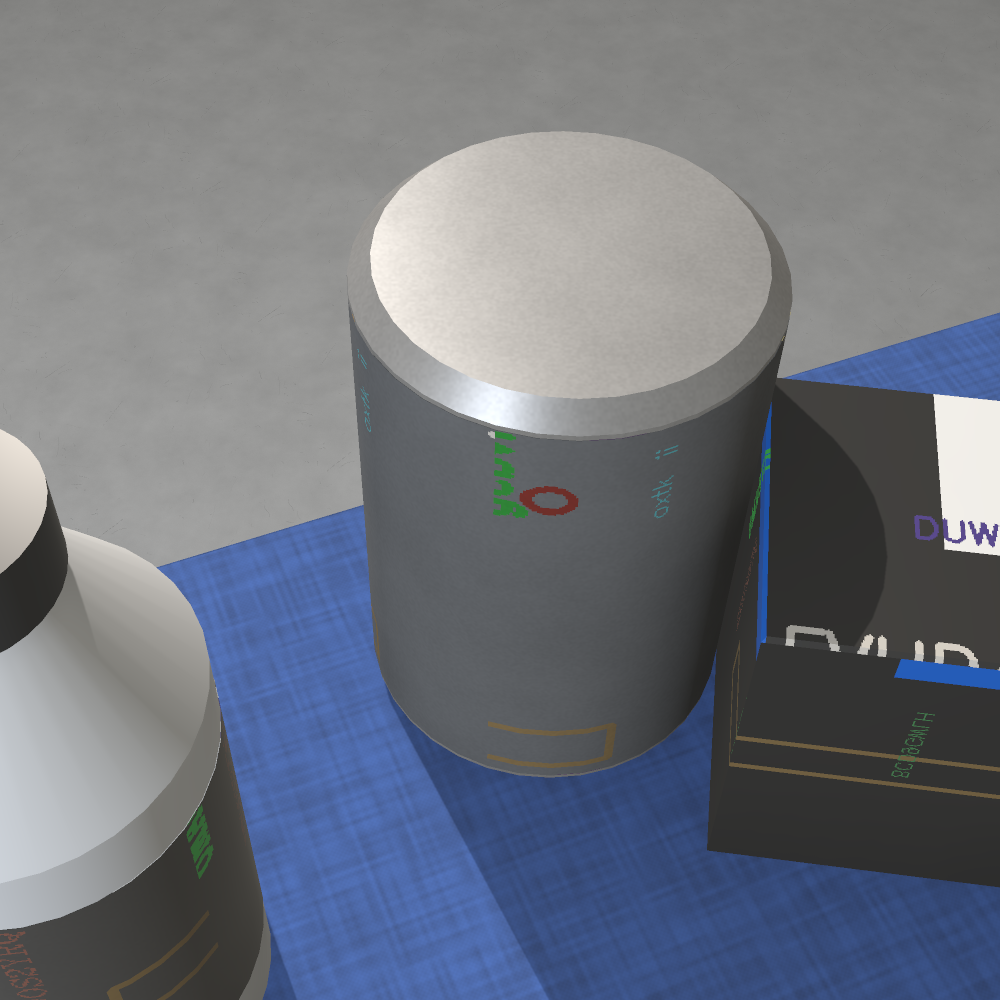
> Give me the depth of the can at (x=558, y=439). Use cm. Answer in a sentence.
In this image, the depth of the can at (x=558, y=439) is roughly 23.4 centimeters.
> Give me the depth of the spot at (x=298, y=998). Use cm. Answer in a sentence.
In this image, the depth of the spot at (x=298, y=998) is roughly 28.5 centimeters.
> Give me the depth of the spot at (x=854, y=159). Use cm. Answer in a sentence.
In this image, the depth of the spot at (x=854, y=159) is roughly 186.2 centimeters.
> Give me the depth of the spot at (x=140, y=839). Use cm. Answer in a sentence.
In this image, the depth of the spot at (x=140, y=839) is roughly 20.9 centimeters.
> Give me the depth of the spot at (x=911, y=668). Use cm. Answer in a sentence.
In this image, the depth of the spot at (x=911, y=668) is roughly 25.0 centimeters.
> Give me the depth of the spot at (x=414, y=199). Use cm. Answer in a sentence.
In this image, the depth of the spot at (x=414, y=199) is roughly 26.2 centimeters.
